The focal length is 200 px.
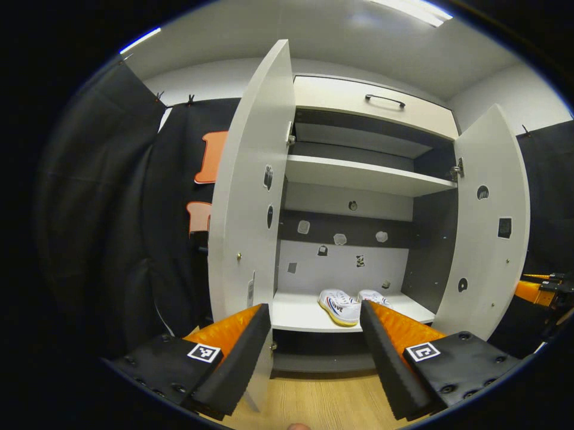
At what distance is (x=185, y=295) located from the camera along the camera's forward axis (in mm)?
852

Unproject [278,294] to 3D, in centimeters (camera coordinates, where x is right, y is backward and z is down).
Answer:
(-4.1, -65.7, 33.5)

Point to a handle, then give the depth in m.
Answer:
[401,104], 0.409 m

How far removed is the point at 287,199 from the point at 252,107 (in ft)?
1.881

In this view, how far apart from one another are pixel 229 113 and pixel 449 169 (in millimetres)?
1069

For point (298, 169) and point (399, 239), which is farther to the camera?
point (399, 239)

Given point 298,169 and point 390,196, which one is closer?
point 298,169

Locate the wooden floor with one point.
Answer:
[321, 399]

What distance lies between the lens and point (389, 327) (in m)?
0.087

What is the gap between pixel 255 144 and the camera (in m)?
0.196

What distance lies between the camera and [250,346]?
0.091 meters

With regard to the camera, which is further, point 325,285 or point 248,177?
point 325,285

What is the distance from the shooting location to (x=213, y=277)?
14.6 centimetres

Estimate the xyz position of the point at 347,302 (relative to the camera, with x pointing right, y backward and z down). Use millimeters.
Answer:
(168, -487, 294)

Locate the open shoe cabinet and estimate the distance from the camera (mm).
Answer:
(363,176), 513 mm

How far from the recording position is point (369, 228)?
68.8 cm

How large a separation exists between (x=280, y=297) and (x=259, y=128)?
24.54 inches

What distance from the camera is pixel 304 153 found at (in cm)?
74.1

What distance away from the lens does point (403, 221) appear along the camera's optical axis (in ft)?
2.209

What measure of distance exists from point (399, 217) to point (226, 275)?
742 mm
